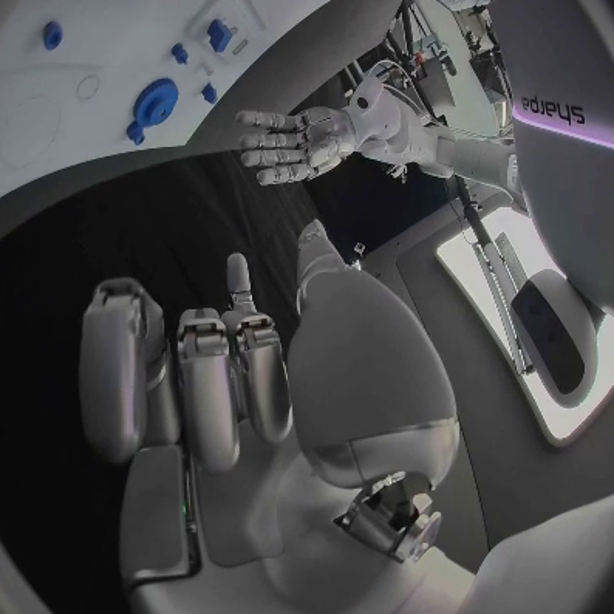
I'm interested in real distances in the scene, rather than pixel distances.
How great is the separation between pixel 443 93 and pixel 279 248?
1515 millimetres

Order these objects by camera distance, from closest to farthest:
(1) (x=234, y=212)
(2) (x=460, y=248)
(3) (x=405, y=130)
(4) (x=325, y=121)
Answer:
(4) (x=325, y=121) → (3) (x=405, y=130) → (1) (x=234, y=212) → (2) (x=460, y=248)

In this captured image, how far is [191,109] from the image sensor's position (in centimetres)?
23.1

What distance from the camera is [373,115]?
11.21 inches

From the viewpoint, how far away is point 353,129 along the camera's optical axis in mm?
305

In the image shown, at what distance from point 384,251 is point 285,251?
7.028ft

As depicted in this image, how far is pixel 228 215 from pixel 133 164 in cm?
64.1

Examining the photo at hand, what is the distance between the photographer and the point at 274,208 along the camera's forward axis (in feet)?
4.574

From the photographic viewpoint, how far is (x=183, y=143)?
0.297 meters

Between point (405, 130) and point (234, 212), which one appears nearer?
point (405, 130)

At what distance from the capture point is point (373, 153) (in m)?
0.364

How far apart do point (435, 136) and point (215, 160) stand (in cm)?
92.7

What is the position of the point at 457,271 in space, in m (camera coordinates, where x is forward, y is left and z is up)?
(1.848, -1.573, 0.272)

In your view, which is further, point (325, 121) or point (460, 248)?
point (460, 248)

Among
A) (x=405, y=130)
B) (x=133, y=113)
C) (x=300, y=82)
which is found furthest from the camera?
(x=300, y=82)

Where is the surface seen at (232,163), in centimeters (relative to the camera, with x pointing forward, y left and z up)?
(100.0, 41.1, 64.0)

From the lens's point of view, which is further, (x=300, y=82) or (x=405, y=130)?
(x=300, y=82)

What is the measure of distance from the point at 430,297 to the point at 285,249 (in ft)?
5.044

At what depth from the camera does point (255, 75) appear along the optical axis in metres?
0.288

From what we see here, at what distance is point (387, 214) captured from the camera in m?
2.827

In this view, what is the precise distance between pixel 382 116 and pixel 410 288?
7.080 ft

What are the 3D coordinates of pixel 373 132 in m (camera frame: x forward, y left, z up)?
(0.307, -0.121, 0.245)

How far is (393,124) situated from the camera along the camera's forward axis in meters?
0.300
